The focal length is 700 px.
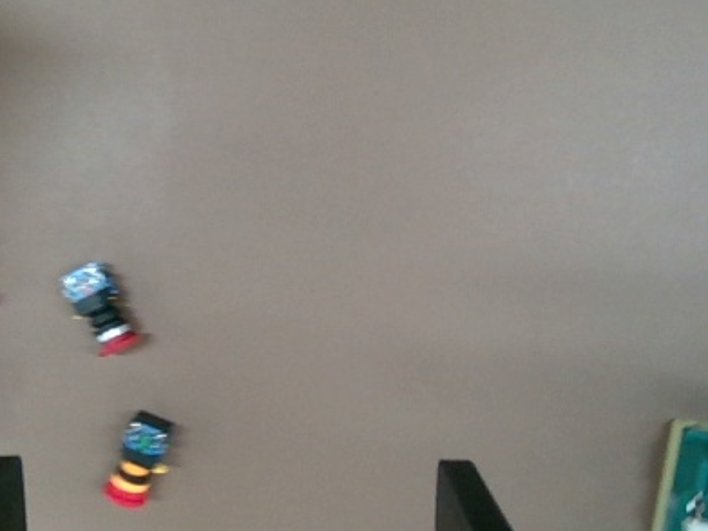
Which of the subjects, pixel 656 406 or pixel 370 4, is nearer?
pixel 370 4

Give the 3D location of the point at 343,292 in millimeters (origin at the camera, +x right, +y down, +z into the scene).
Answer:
(-11, 23, 614)

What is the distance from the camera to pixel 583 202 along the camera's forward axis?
0.620m

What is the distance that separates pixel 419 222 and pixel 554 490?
0.265 metres

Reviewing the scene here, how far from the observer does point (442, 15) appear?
0.594 meters

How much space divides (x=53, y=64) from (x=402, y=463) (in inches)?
18.22

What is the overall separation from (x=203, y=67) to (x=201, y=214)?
12.6 cm

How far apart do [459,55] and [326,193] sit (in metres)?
0.161

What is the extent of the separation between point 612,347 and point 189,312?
1.208ft

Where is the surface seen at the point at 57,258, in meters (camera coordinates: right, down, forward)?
(-0.261, -0.006, 0.592)

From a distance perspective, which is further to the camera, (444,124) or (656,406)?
(656,406)

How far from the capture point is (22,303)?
59.5 centimetres

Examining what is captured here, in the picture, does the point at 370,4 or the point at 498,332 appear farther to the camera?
the point at 498,332

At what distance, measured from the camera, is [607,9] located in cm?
60.3

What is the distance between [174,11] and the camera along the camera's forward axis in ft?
1.890

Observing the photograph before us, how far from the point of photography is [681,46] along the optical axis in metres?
0.611

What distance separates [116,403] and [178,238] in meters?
0.158

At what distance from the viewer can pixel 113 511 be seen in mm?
621

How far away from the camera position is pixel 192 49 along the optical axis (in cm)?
58.1

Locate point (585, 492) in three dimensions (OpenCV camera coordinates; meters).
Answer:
(0.201, 0.198, 0.649)

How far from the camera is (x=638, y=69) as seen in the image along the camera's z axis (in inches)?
24.04
